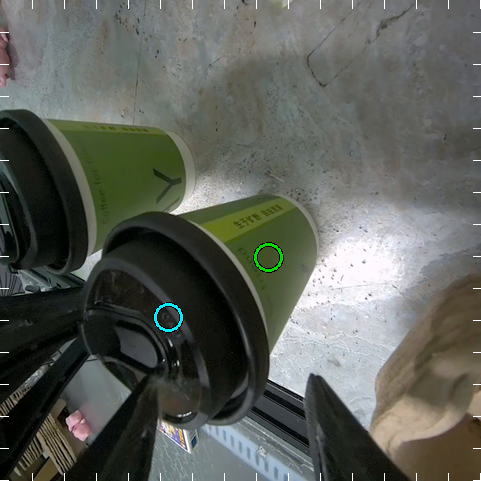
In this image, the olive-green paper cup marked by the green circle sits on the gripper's right.
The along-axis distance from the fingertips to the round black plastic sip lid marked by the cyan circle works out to 0.8 cm.
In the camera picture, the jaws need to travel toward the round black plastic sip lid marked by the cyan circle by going up.
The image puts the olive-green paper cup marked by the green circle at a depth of 11.5 cm.
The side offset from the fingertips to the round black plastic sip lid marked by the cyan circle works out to 2.0 cm left.
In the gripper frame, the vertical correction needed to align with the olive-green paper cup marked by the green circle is 2.8 cm up.
